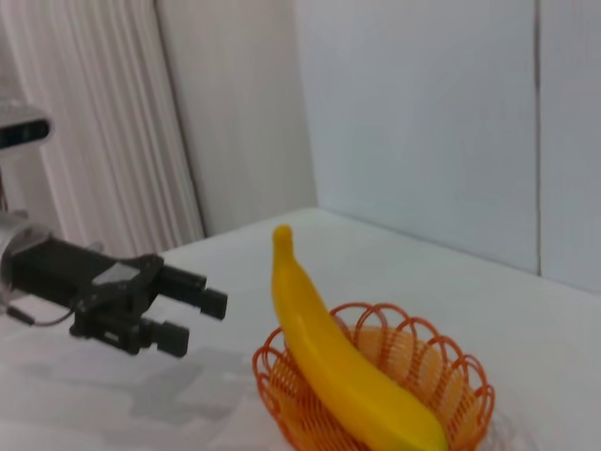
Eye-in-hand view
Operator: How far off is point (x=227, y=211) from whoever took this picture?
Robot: 152.7cm.
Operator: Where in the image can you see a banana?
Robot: (x=337, y=365)
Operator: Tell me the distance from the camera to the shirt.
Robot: Shirt not found.
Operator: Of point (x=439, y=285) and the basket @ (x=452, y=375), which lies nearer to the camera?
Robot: The basket @ (x=452, y=375).
